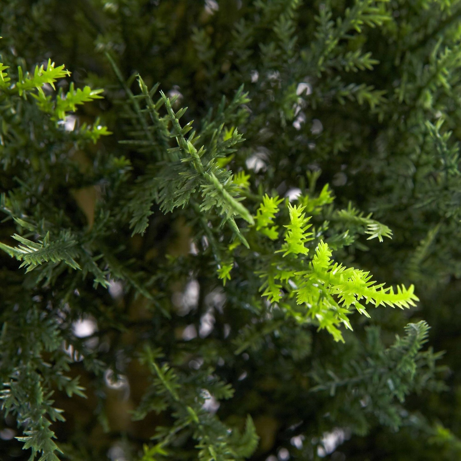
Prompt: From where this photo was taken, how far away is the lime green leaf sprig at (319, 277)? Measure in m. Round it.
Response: Somewhere near 0.27 m.

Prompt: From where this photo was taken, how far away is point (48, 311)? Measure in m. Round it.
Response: Somewhere near 0.33 m.

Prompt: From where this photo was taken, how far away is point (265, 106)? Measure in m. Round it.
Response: Somewhere near 0.35 m.

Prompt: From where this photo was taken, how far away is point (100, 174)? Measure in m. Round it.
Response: Somewhere near 0.33 m.

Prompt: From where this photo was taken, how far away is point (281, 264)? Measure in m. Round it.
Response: Somewhere near 0.29 m.

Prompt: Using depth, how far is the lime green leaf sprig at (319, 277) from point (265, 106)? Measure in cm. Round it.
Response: Somewhere around 11 cm.

